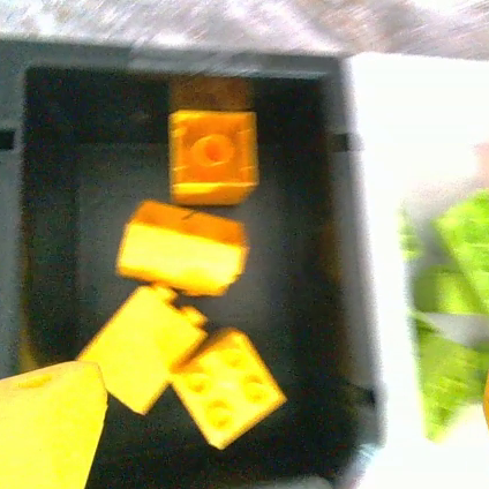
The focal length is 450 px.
Question: Report the horizontal and vertical correction that brings the gripper in line with the black bin at (162, 53). Answer in cm.
Answer: Left by 4.5cm and up by 5.6cm.

Question: Report the horizontal and vertical correction that brings the gripper in line with the white bin at (398, 136). Answer in cm.
Answer: Right by 5.6cm and up by 0.6cm.

Question: Along the tool's pointing axis, how far past the tip is the white bin at (398, 136), in cm?
Answer: 17.0cm.

